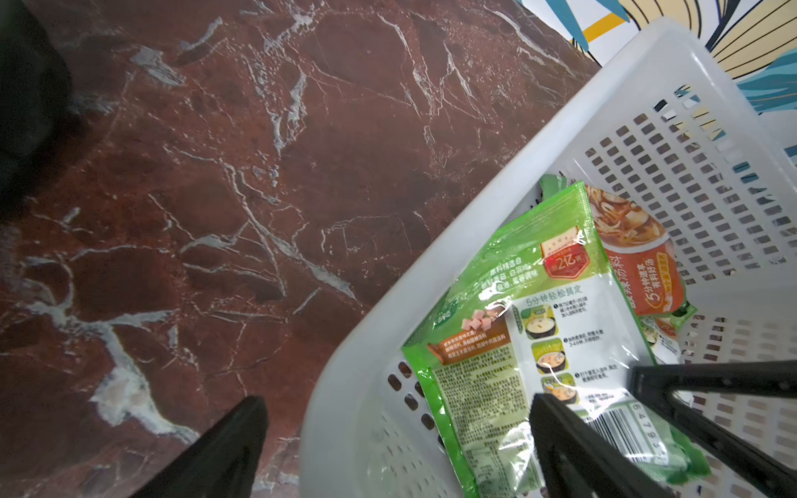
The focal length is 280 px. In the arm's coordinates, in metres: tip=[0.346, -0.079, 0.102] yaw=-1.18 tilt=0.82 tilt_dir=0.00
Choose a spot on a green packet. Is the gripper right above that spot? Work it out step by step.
Green packet: pixel (532, 325)
Going straight down, the gripper lands at: (345, 373)
Error right in the picture ≈ 0.093 m
Error up in the picture ≈ 0.026 m
Picture right, in the arm's axes = (cos(yaw), sin(yaw)) = (cos(-1.18), sin(-1.18)) = (0.381, -0.925)
Picture up, in the arm's axes = (-sin(yaw), cos(yaw)) = (0.925, 0.381)
Move = error right × picture right + error up × picture up = 0.093 × (0.381, -0.925) + 0.026 × (0.925, 0.381) = (0.059, -0.076) m
New position = tip + move = (0.346, -0.079) + (0.059, -0.076) = (0.405, -0.155) m
Length of the move = √(0.059² + (-0.076)²) = 0.096 m
Lined up (within 0.02 m)? 0.096 ≥ 0.02, so no
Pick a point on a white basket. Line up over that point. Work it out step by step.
White basket: pixel (715, 225)
Going straight down, the gripper lands at: (345, 373)
Error right in the picture ≈ 0.304 m
Error up in the picture ≈ 0.104 m
Picture right, in the arm's axes = (cos(yaw), sin(yaw)) = (cos(-1.18), sin(-1.18)) = (0.381, -0.925)
Picture up, in the arm's axes = (-sin(yaw), cos(yaw)) = (0.925, 0.381)
Move = error right × picture right + error up × picture up = 0.304 × (0.381, -0.925) + 0.104 × (0.925, 0.381) = (0.212, -0.242) m
New position = tip + move = (0.346, -0.079) + (0.212, -0.242) = (0.558, -0.321) m
Length of the move = √(0.212² + (-0.242)²) = 0.322 m
Lined up to begin with (within 0.02 m)? 0.322 ≥ 0.02, so no
